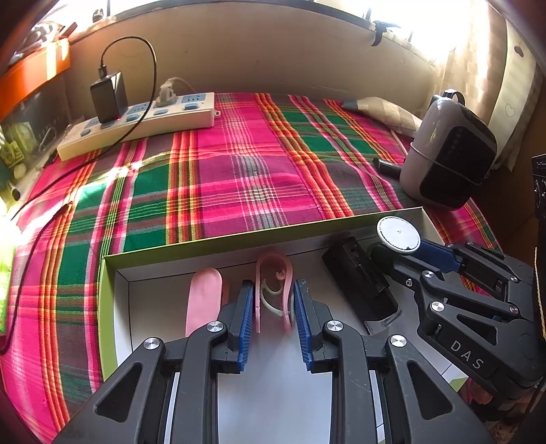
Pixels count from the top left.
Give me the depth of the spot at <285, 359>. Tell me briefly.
Maybe 4.2 inches.
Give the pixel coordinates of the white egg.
I can't answer that: there isn't a white egg in the photo.
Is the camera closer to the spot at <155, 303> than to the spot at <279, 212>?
yes
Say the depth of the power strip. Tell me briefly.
Around 8.2 inches.
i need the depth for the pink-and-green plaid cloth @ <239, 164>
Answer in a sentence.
The depth is 7.7 inches.
